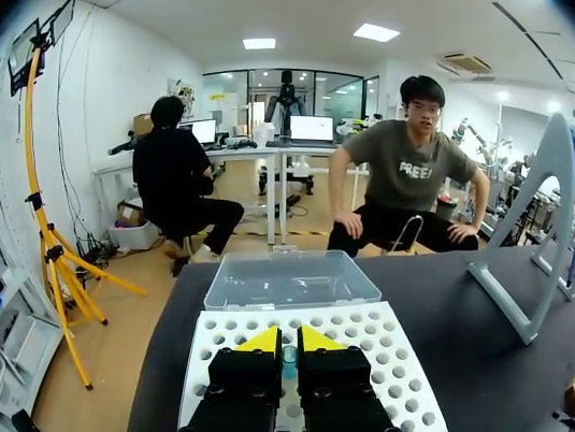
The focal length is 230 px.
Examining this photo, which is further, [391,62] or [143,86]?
[391,62]

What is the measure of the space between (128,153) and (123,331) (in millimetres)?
1247

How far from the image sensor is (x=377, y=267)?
289 mm

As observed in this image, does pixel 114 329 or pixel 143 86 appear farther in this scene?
pixel 143 86

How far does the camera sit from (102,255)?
1.504 m

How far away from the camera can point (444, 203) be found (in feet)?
7.187

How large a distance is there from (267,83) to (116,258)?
16.704 ft

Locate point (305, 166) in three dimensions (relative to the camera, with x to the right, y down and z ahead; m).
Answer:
(0.226, -0.626, 2.802)

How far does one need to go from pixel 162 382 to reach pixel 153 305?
4.203 ft

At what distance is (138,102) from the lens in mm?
2242

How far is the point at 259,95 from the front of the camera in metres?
5.089

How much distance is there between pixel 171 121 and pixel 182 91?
3.319 m

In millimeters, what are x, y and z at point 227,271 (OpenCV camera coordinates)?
(-65, 59, 234)

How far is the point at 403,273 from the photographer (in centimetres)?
27.6

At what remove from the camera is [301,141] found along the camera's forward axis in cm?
176.2

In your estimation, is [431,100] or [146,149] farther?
[146,149]

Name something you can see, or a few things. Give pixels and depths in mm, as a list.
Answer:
- tip box [401, 386]: 84 mm

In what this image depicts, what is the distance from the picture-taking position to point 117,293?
1.167 m
